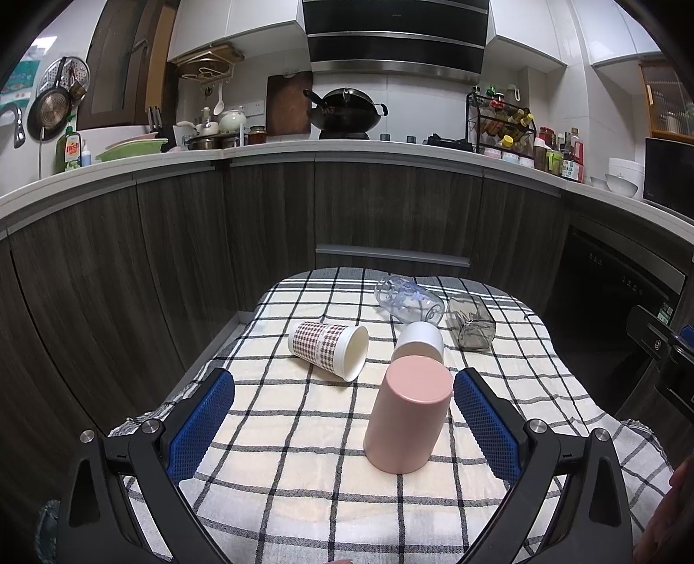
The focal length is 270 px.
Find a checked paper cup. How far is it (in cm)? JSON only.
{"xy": [329, 349], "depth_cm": 30.9}
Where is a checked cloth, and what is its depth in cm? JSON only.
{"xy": [303, 434], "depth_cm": 25.5}
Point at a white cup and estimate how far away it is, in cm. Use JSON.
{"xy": [418, 341], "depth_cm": 30.5}
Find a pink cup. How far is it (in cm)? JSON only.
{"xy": [405, 417], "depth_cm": 18.1}
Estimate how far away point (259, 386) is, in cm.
31.1
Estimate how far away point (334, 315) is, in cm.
46.9
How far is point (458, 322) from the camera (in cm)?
39.5
